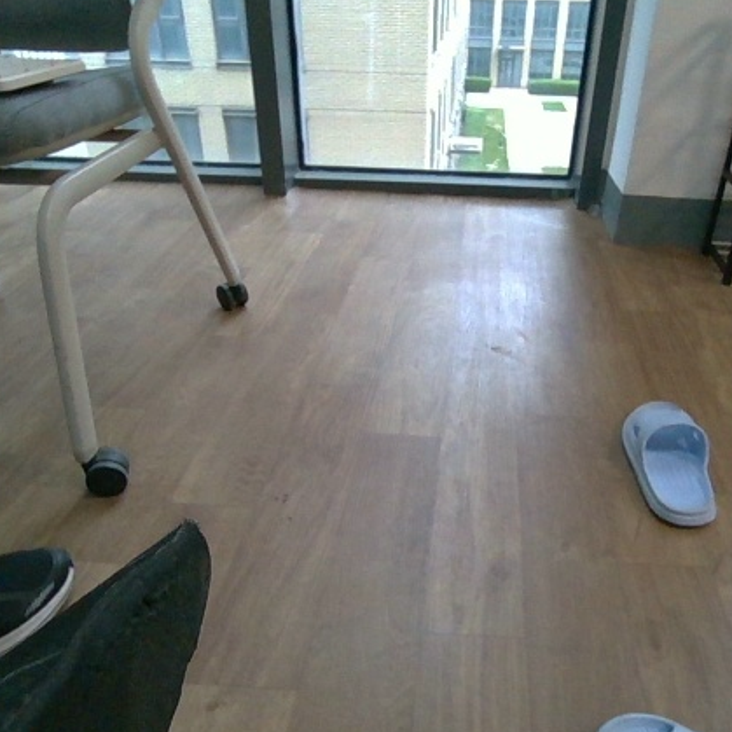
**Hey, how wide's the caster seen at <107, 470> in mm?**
About 50 millimeters

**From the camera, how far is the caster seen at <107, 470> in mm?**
About 832 millimeters

